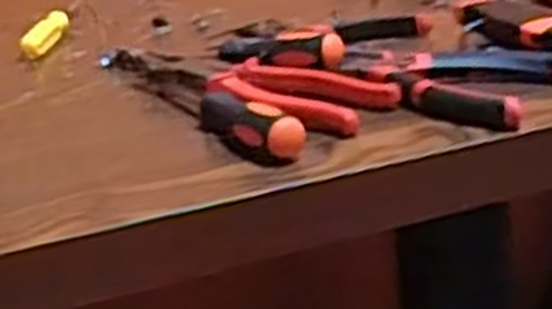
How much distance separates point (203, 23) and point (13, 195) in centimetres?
33.3

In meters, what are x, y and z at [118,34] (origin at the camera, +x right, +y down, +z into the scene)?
(-0.126, -0.096, 0.878)

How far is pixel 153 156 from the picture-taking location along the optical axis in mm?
646

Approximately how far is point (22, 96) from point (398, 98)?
26.7 centimetres

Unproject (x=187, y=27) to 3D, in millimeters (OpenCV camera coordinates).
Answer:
(-72, -104, 895)

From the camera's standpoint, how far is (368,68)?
714 millimetres

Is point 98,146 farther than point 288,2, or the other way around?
point 288,2

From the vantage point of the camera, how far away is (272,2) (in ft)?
3.055

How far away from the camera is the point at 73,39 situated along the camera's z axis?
873mm

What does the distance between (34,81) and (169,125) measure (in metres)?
0.153

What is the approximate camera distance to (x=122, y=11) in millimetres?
928

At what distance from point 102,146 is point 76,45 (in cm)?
20.9

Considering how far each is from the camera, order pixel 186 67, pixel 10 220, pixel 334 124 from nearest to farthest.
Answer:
pixel 10 220, pixel 334 124, pixel 186 67

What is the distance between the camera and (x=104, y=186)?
607 millimetres

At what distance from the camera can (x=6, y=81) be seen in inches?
31.71

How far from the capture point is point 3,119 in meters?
0.728

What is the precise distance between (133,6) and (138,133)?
27.3 cm

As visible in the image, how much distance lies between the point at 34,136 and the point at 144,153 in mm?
87

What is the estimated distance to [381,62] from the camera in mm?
721

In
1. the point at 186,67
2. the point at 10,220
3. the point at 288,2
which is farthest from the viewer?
the point at 288,2

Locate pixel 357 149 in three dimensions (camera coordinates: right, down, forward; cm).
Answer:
(4.6, -0.3, 63.3)

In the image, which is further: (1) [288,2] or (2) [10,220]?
(1) [288,2]

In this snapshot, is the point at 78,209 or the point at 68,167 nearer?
the point at 78,209
